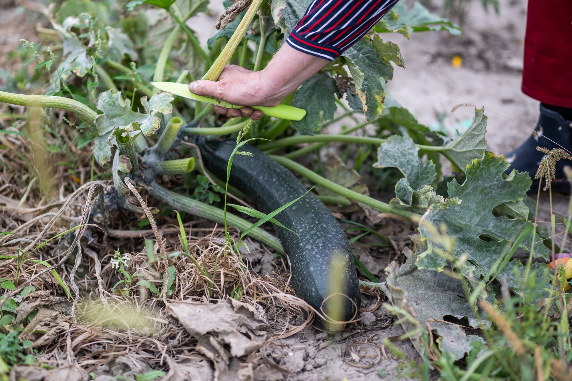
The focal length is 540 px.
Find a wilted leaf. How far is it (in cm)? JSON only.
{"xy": [480, 218], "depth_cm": 70.5}
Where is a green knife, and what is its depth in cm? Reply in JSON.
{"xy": [211, 100], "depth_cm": 68.6}
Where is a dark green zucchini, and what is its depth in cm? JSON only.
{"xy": [303, 218], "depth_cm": 70.3}
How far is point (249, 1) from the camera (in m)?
0.709
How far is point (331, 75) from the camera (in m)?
0.782
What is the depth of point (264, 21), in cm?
73.4
